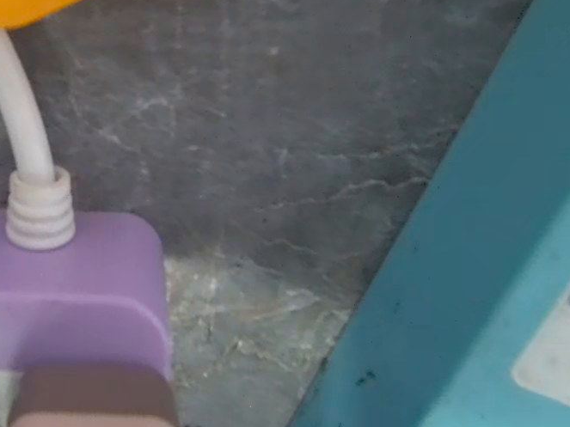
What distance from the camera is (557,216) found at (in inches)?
4.13

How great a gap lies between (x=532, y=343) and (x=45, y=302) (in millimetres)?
77

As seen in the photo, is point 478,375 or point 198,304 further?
point 198,304

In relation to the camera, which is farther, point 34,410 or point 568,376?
point 568,376

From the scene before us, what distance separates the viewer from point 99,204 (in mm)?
119

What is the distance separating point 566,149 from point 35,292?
8.5 centimetres

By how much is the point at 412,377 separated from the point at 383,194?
3.3 cm

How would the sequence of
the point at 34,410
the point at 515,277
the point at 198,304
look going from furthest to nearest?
the point at 198,304 > the point at 515,277 > the point at 34,410

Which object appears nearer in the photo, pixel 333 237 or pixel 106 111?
pixel 106 111

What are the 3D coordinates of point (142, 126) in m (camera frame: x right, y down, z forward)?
(-0.028, -0.016, 0.115)

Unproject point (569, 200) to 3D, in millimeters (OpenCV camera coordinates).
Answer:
(38, -3, 104)

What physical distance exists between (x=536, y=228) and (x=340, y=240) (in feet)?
0.123

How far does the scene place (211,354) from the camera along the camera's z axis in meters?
0.139

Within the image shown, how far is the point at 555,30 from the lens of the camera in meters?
0.116

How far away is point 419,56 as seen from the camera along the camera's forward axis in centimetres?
12.3

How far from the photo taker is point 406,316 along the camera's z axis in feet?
0.415

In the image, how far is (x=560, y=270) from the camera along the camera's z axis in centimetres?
10.8

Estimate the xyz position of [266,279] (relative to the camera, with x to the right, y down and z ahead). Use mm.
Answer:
(-5, 13, 134)

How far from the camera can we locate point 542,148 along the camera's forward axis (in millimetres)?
111

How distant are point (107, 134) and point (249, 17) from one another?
35mm

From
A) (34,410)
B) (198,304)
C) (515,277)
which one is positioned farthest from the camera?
(198,304)

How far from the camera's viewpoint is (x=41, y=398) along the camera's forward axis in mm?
85
